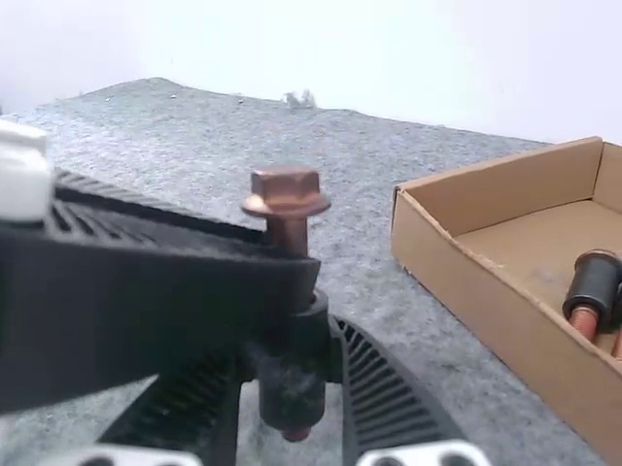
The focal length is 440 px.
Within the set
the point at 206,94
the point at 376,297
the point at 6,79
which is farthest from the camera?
the point at 6,79

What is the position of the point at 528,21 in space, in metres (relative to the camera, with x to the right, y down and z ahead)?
(0.164, -0.168, 0.347)

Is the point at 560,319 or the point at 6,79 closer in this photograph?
the point at 560,319

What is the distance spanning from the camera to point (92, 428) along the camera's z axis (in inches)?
6.43

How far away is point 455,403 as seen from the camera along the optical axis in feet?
0.550

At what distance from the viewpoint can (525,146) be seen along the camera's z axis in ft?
1.237

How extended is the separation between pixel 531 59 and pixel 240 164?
0.253 m

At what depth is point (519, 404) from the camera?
16.6cm

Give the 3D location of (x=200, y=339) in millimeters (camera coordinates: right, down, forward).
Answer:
(-20, 18, 73)

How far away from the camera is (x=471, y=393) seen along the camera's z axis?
0.561ft

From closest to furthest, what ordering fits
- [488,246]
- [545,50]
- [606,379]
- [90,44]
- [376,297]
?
[606,379], [376,297], [488,246], [545,50], [90,44]

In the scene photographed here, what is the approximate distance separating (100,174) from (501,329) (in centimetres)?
32.4

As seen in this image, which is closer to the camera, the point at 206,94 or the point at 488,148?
the point at 488,148

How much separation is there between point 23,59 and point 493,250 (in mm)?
929

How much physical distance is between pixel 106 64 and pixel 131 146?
35.8cm

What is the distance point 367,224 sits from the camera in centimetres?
27.8

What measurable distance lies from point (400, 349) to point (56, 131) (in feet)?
1.410

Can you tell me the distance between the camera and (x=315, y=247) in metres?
0.259

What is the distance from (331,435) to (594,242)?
18.4cm

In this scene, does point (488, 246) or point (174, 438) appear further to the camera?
point (488, 246)

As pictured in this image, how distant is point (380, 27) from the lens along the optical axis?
415 millimetres

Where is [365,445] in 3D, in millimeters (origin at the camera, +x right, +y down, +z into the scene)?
(8, 38, 79)

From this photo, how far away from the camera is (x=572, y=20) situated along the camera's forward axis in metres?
0.330
